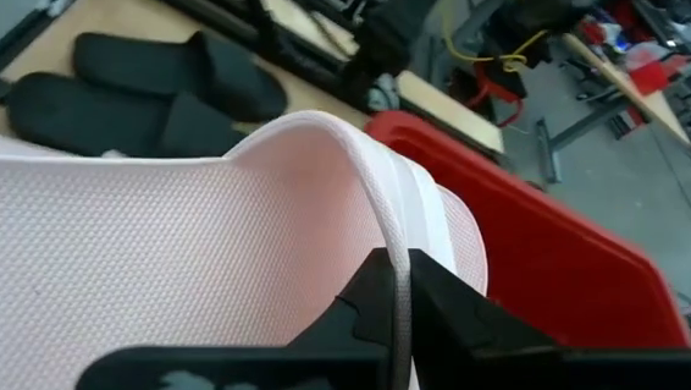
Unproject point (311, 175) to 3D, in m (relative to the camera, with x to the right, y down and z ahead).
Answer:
(-0.012, -0.007, 0.149)

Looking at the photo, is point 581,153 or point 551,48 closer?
point 551,48

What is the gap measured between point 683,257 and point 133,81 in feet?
14.830

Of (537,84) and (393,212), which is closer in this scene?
(393,212)

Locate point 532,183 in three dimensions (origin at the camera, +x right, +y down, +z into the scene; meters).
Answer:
(1.257, -0.073, 2.608)

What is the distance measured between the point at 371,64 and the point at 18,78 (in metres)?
0.419

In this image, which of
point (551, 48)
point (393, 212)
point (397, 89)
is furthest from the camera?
point (551, 48)

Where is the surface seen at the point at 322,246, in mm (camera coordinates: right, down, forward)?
(-8, 19, 147)

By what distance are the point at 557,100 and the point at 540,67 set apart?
40.0 cm

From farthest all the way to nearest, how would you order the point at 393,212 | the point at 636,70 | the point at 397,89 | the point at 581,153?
the point at 581,153 > the point at 636,70 > the point at 397,89 > the point at 393,212

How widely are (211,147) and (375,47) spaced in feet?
0.945

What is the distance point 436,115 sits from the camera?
2.421 feet

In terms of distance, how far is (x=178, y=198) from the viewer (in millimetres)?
144

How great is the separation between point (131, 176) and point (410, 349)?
11.1cm

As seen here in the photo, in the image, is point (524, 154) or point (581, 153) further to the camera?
point (581, 153)

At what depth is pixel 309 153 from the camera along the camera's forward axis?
0.144 metres

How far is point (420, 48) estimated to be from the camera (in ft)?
8.424

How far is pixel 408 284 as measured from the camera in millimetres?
88

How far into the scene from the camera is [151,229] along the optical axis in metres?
0.140

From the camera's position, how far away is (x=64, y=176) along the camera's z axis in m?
0.132

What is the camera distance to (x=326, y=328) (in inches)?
2.47

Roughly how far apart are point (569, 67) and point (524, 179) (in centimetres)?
243.4

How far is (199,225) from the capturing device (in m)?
0.145
